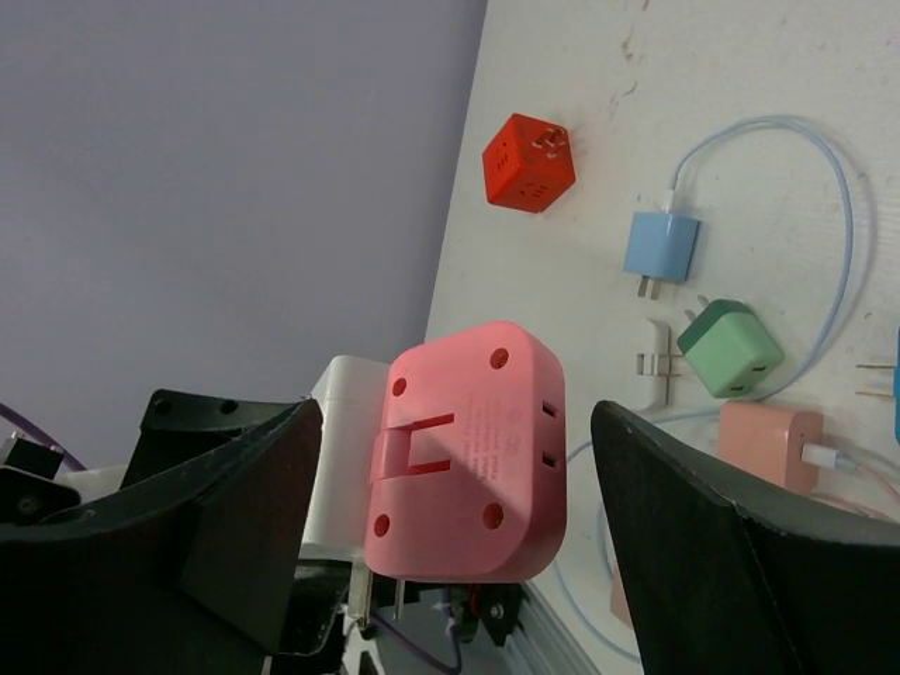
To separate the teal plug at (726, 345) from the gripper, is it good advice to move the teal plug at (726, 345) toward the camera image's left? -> no
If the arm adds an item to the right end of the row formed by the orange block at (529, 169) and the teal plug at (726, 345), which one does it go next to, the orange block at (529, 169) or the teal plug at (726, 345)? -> the teal plug
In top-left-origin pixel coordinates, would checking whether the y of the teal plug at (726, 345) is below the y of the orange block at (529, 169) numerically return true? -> no
